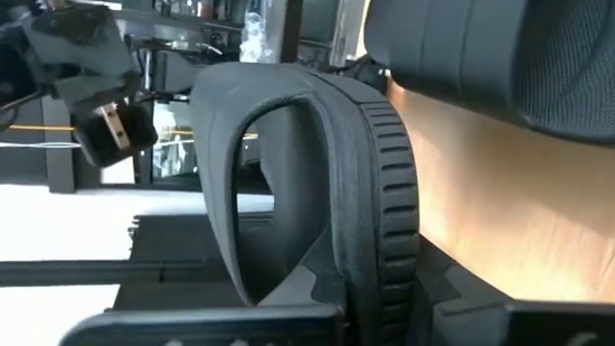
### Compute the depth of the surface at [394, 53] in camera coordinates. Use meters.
0.181m

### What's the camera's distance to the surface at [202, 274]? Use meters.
0.703m

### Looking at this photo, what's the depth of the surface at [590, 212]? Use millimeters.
141mm

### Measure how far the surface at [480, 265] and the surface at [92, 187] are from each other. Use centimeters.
430.6cm

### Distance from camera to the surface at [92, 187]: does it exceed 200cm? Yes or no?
yes

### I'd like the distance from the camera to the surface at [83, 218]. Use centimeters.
352.1cm

